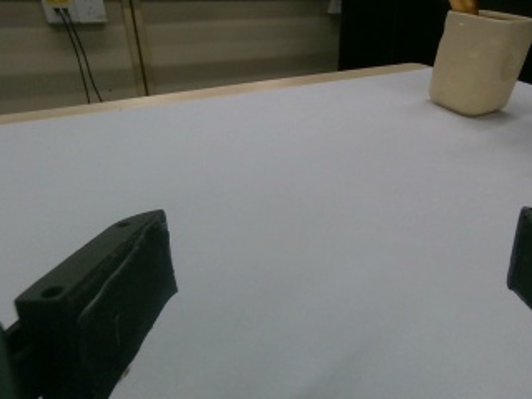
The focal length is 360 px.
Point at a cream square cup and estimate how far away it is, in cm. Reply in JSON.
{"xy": [486, 39], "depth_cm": 39.1}
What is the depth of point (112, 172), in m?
0.285
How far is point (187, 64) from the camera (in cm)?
148.1
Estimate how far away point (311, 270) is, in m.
0.211
